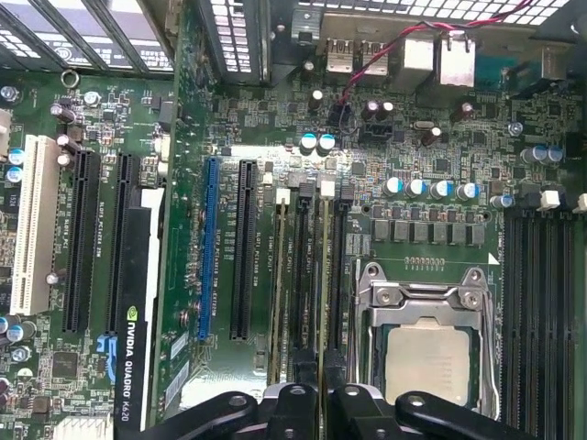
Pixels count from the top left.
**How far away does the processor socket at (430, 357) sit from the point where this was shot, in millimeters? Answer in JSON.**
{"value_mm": 183}

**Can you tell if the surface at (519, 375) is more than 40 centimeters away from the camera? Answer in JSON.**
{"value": false}

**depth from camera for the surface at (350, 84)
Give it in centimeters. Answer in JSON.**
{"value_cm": 17.8}

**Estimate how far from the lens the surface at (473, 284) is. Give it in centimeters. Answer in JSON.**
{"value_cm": 19.2}

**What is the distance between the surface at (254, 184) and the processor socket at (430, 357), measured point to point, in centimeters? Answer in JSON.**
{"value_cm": 12.5}

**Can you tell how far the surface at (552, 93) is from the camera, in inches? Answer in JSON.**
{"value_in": 8.0}

